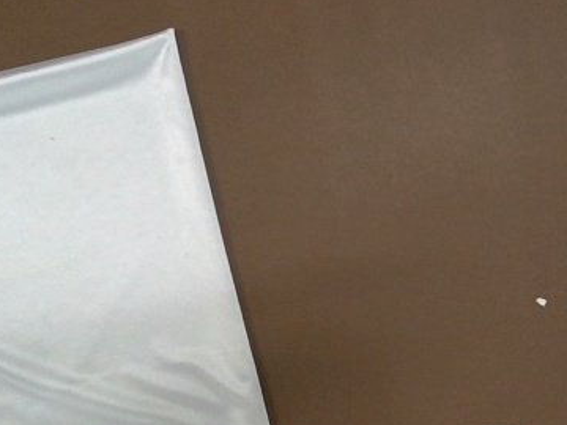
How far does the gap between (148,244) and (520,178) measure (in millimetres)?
386

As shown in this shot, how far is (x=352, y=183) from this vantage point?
617 mm

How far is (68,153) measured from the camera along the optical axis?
65.1 cm

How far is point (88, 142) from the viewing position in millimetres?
648

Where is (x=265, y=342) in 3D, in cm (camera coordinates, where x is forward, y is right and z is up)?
(63.5, -1.8, -13.5)

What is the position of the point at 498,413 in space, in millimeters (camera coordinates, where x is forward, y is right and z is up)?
(607, 222, -208)

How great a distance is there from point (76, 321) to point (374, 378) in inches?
12.42

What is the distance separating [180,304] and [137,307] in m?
0.045

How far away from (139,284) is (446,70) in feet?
1.256

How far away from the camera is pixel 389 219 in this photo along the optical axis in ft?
2.014

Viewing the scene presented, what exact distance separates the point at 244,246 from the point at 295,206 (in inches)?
2.59

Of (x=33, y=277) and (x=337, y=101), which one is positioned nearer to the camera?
(x=337, y=101)

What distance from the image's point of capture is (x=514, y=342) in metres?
0.602

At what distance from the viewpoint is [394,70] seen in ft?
1.992

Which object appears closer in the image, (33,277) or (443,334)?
(443,334)

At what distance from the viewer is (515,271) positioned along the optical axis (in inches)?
23.59

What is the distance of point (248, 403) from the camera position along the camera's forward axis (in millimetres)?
637

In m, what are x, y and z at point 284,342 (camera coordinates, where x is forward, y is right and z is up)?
(0.633, 0.002, -0.134)

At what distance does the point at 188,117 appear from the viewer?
0.634m

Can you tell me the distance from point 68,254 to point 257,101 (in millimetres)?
252
